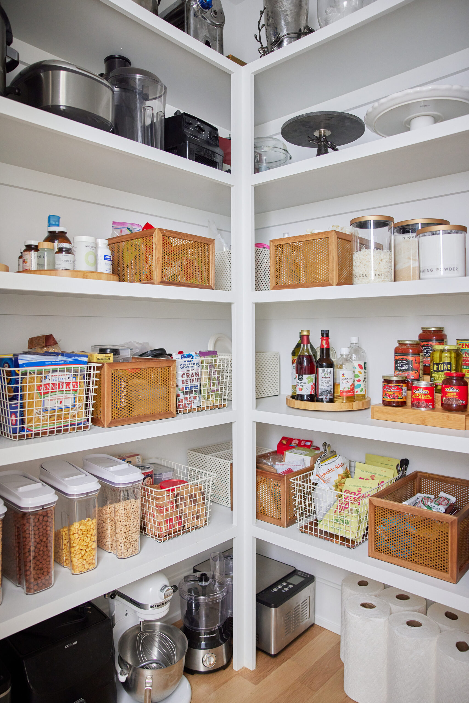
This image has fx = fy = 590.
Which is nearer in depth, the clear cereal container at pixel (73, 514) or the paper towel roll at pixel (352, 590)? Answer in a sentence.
Of the clear cereal container at pixel (73, 514) and the paper towel roll at pixel (352, 590), the lower depth value goes to the clear cereal container.
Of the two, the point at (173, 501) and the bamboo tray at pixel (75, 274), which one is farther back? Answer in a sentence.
Of the point at (173, 501) and the bamboo tray at pixel (75, 274), the camera is farther from the point at (173, 501).
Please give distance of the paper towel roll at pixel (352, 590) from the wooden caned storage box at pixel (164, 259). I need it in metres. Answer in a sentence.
The straight-line distance between the paper towel roll at pixel (352, 590) and the wooden caned storage box at pixel (164, 259) is 1.10 meters.
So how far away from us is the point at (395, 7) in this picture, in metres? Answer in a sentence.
The photo places the point at (395, 7) at a depth of 1.42 meters.
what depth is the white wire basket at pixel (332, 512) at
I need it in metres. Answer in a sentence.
The distance from the camera to the white wire basket at pixel (332, 512) is 1.64 meters.
